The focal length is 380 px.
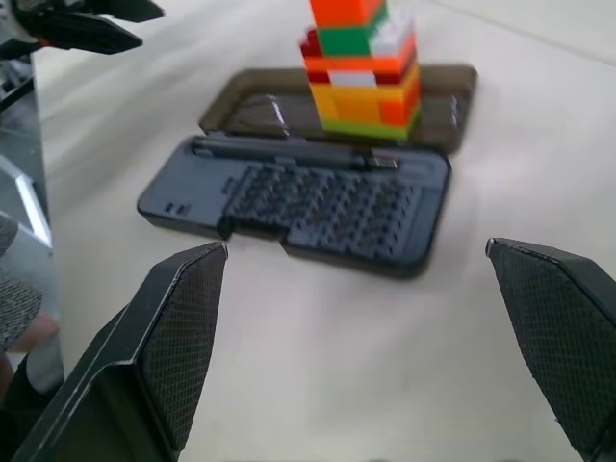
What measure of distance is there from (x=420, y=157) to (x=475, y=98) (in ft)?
0.253

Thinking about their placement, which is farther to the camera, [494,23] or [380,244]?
[494,23]

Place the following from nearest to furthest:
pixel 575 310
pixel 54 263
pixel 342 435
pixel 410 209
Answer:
pixel 575 310 < pixel 342 435 < pixel 410 209 < pixel 54 263

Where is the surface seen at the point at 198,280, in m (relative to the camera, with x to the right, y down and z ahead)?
(-0.022, 0.011, 0.080)

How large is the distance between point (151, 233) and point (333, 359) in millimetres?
166

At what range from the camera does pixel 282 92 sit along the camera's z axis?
1.057 ft

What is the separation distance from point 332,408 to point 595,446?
11.8 centimetres

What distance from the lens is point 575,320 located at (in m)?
0.068

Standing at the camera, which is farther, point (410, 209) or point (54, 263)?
point (54, 263)

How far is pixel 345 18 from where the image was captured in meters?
0.208

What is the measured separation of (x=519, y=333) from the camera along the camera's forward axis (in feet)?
0.287

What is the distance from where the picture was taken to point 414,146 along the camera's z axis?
0.243 m

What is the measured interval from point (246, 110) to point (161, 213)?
0.117 meters

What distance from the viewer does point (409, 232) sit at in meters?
0.203

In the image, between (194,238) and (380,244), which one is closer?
(380,244)

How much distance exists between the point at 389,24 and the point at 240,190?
13.4cm

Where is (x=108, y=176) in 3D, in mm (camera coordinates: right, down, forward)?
(-171, -47, 333)

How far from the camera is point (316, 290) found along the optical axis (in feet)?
0.689

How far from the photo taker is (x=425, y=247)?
0.195m

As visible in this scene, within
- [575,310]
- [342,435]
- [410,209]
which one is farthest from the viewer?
[410,209]

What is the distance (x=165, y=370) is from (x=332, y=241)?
15.4cm

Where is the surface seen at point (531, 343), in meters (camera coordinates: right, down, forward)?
(0.050, 0.025, 0.082)

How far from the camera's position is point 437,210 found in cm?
20.7
